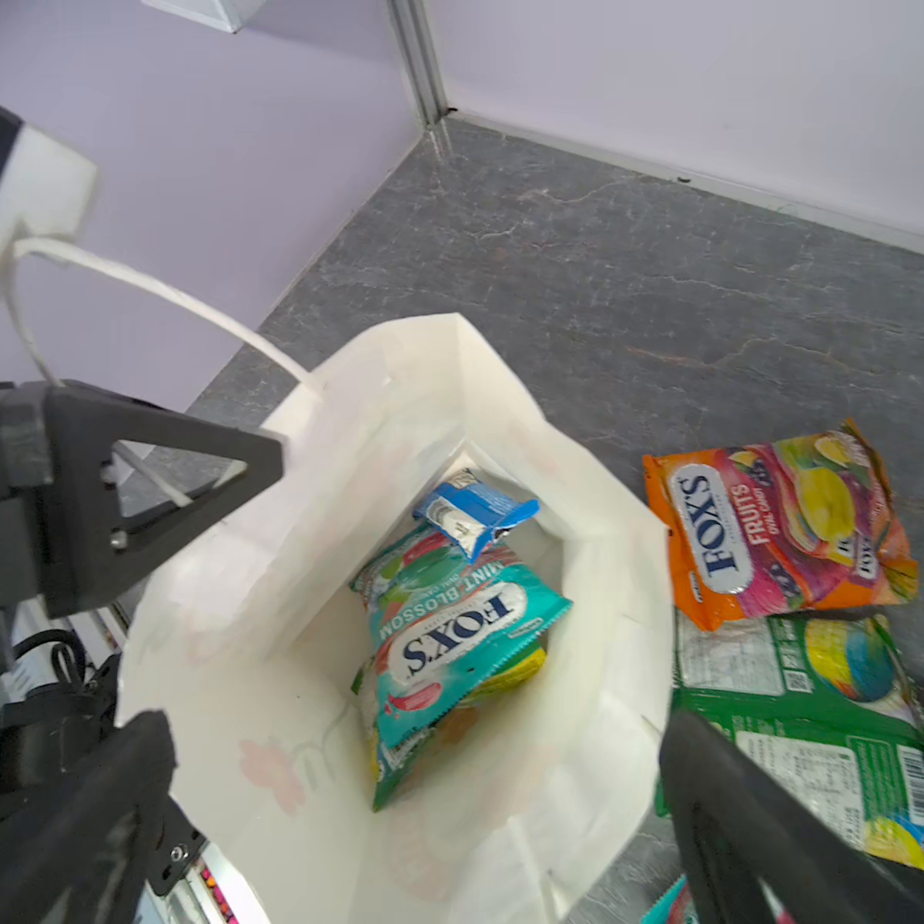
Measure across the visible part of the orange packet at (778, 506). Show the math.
True span ≈ 11.6 cm
Edges: (768, 443), (795, 611)
Apparent span = √((795 - 768)² + (611 - 443)²) = 170 px
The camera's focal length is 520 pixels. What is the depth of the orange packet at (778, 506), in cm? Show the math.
Depth = focal length · true span / apparent span = 520 · 11.6 / 170 = 35.5 cm
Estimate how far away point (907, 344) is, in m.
0.421
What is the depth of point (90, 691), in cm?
40.3
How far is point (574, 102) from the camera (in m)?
0.609
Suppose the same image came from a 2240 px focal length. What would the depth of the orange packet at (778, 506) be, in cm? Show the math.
Depth = focal length · true span / apparent span = 2240 · 11.6 / 170 = 152.8 cm
